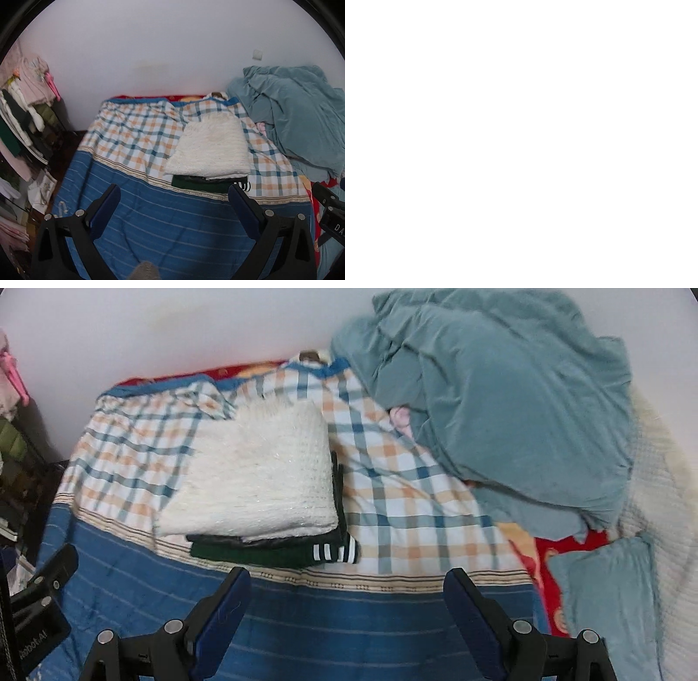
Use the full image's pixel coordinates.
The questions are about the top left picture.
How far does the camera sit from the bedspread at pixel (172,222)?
The bedspread at pixel (172,222) lies at roughly 43.6 centimeters from the camera.

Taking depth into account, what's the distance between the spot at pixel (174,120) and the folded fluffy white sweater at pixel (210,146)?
Between the spot at pixel (174,120) and the folded fluffy white sweater at pixel (210,146), the distance is 39.2 centimeters.

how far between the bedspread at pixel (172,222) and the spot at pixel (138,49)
distance from the bedspread at pixel (172,222) to the spot at pixel (138,49) is roughly 103.1 centimeters

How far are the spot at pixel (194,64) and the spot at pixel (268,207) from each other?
Measured point to point, the spot at pixel (194,64) and the spot at pixel (268,207) are 94.4 centimeters apart.

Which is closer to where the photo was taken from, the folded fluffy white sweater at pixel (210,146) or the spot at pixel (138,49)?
In the comparison between the folded fluffy white sweater at pixel (210,146) and the spot at pixel (138,49), the closer to the camera is the folded fluffy white sweater at pixel (210,146).

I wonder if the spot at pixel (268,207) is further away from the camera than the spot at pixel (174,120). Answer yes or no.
no

